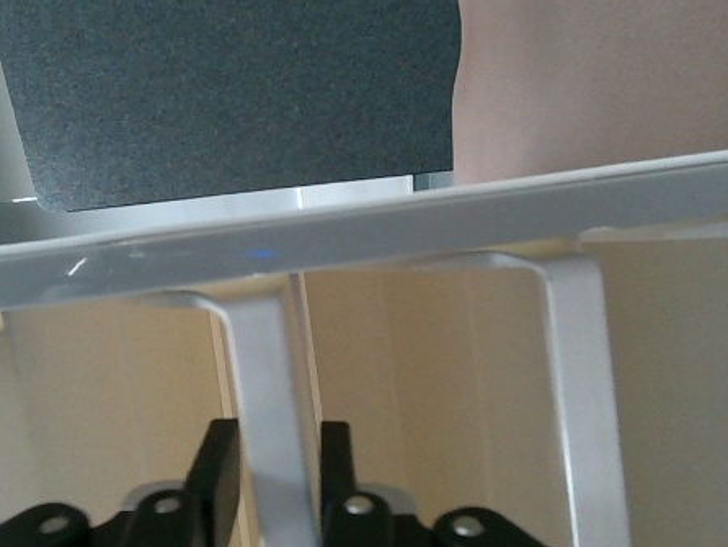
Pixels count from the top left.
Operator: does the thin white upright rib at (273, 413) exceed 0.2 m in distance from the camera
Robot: no
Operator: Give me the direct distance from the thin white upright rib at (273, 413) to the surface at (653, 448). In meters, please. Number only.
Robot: 0.178
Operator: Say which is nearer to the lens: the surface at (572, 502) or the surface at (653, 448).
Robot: surface at (572, 502)
